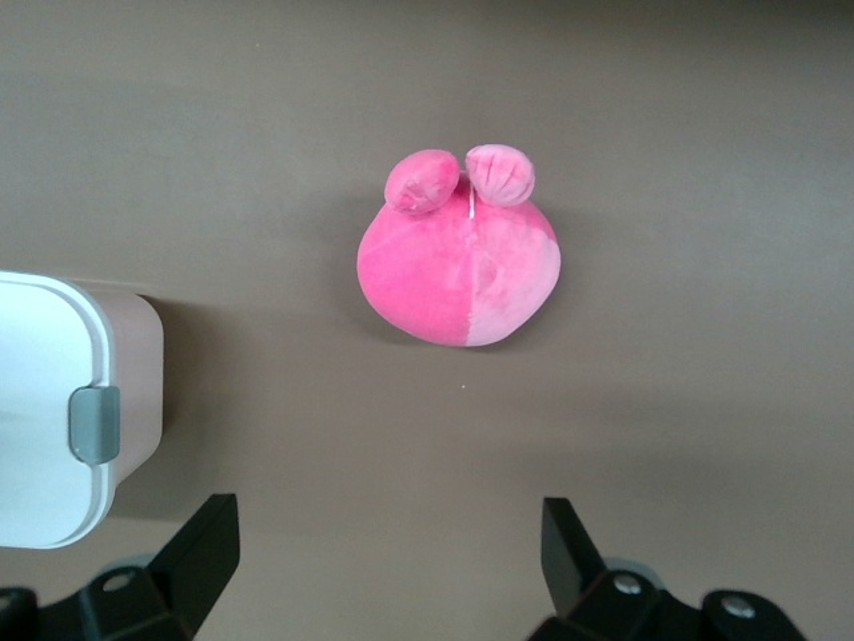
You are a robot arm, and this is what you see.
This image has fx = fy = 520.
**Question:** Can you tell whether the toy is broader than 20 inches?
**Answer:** No.

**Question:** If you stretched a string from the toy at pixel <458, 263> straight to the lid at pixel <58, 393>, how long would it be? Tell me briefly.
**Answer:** Around 13.7 inches, point to point.

